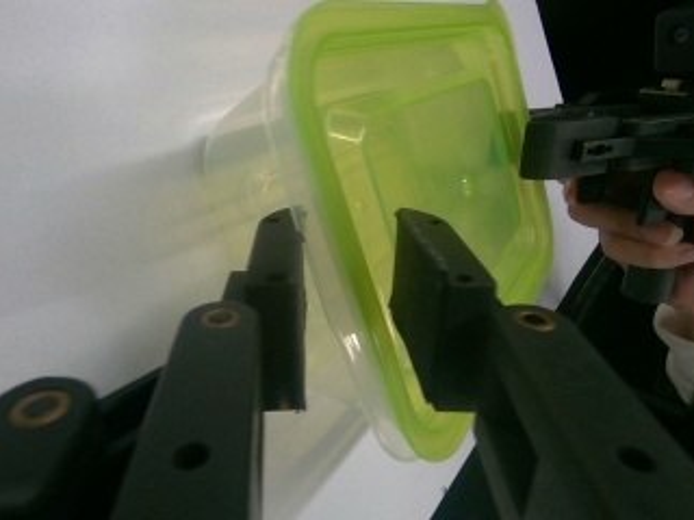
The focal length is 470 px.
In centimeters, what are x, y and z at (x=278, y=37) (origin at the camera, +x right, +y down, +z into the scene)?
(-2.5, -8.0, 16.8)

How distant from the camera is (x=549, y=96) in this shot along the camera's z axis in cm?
45.3

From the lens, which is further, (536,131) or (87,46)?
(536,131)

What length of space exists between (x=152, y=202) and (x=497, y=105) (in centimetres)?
15.1

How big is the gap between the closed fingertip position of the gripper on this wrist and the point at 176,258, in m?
0.05

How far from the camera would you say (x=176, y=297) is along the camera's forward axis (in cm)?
11.9

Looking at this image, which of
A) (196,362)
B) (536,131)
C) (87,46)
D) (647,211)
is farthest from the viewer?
(647,211)

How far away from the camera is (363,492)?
16.2 cm

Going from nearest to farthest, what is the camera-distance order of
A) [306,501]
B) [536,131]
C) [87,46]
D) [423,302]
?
[423,302]
[87,46]
[306,501]
[536,131]

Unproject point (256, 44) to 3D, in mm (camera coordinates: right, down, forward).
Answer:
(-31, -73, 158)

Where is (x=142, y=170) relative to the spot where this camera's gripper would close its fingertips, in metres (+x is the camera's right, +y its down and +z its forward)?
(-0.055, -0.025, 0.005)

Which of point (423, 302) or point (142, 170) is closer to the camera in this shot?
point (423, 302)

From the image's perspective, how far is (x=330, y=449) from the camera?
0.15 meters

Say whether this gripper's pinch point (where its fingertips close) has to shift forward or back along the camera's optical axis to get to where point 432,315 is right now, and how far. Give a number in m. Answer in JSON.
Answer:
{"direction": "back", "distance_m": 0.028}

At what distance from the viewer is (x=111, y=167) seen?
110mm

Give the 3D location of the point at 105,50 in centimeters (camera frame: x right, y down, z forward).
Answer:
(-6.1, -5.3, 11.4)

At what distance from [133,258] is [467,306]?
7.9 centimetres

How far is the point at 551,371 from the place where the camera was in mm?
64

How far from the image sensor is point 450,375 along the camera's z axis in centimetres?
8.4

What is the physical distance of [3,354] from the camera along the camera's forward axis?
88 mm

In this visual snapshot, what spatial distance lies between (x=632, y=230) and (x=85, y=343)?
0.26m

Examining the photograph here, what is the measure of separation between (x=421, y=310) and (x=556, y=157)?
13.5cm

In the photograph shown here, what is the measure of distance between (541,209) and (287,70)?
0.555 ft

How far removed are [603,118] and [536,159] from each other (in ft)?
0.10

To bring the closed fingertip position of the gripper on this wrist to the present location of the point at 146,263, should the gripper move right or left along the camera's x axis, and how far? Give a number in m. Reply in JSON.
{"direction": "left", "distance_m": 0.053}

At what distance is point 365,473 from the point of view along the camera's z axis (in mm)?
165

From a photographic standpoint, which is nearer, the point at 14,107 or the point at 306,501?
the point at 14,107
